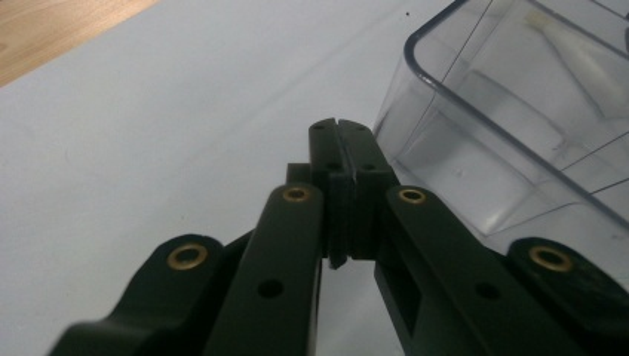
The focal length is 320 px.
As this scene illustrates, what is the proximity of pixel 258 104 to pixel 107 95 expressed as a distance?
8.3 cm

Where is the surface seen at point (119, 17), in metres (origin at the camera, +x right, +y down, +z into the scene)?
(-0.138, -0.114, 0.225)

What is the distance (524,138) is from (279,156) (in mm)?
138

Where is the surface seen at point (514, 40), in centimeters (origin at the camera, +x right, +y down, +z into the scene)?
(12.9, -8.9, 20.6)

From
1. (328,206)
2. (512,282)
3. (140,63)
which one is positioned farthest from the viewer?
(140,63)

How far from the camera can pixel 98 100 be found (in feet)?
0.570

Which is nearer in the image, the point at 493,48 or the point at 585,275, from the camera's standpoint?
the point at 585,275

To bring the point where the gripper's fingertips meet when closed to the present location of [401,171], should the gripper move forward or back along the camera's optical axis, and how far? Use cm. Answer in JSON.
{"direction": "forward", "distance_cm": 6.2}

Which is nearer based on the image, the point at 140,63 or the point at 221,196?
the point at 221,196

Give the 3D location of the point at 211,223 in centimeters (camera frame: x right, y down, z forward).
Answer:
(-4.8, 2.1, 15.0)

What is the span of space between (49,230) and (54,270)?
0.019 meters

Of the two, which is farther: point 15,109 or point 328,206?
point 15,109

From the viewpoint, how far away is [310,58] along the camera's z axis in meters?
0.192

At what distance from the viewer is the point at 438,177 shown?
16.8 centimetres

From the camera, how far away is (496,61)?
201mm

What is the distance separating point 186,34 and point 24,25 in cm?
12.2

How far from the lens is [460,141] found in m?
0.173

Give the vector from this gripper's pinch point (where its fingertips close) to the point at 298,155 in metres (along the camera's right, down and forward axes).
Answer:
(-0.013, -0.007, 0.058)

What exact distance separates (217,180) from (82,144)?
0.073 metres

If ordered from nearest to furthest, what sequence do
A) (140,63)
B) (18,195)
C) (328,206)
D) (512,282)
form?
(512,282) < (328,206) < (18,195) < (140,63)

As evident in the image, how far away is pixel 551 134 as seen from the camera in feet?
0.602

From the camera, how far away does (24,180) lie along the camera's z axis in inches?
6.08

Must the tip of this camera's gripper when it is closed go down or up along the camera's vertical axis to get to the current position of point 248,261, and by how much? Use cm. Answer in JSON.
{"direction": "down", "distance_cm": 2.0}

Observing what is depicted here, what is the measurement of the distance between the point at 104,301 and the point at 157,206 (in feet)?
0.146

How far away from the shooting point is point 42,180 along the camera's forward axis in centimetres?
15.5

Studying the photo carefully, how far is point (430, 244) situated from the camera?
65mm

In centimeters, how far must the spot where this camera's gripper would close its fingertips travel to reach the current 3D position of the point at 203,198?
7.6
